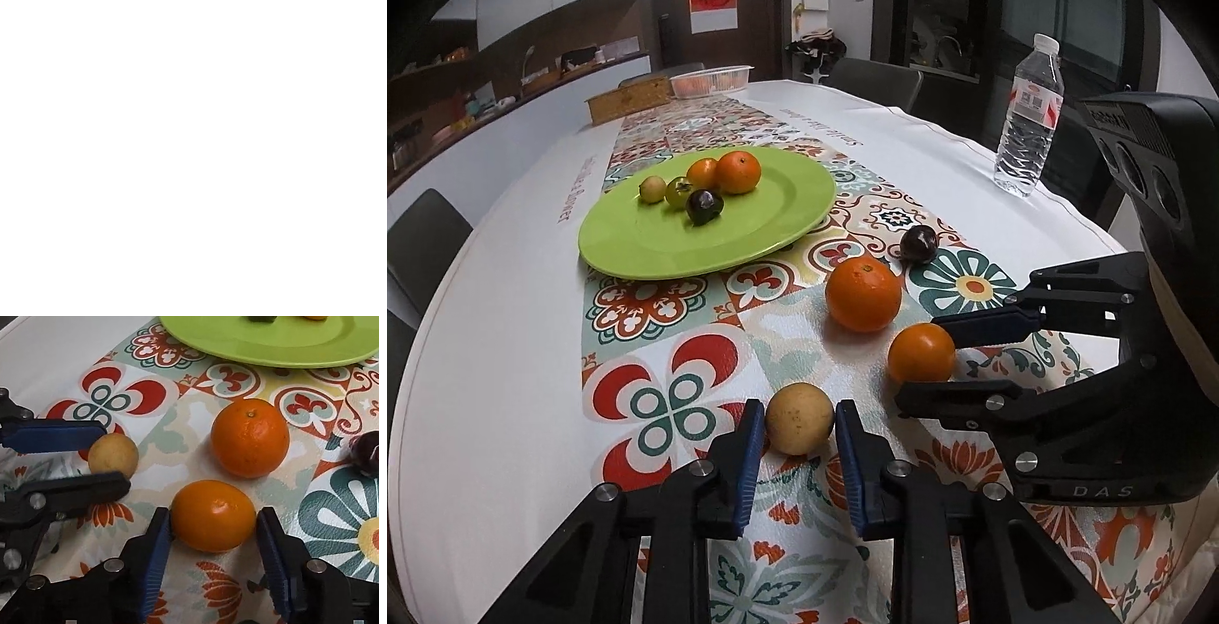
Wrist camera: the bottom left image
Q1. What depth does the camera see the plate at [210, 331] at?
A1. 202mm

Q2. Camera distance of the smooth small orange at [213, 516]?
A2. 105mm

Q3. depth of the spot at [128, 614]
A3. 68mm

